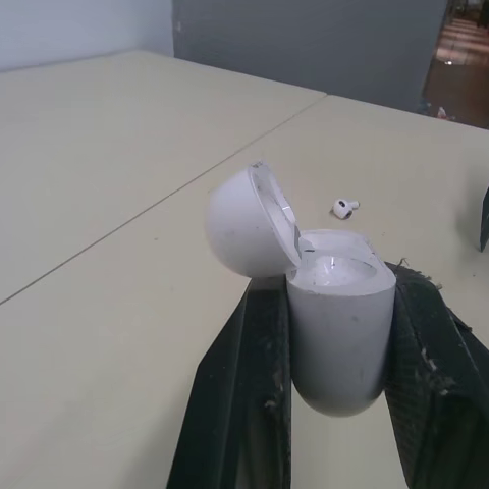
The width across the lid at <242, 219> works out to 1.8 cm.
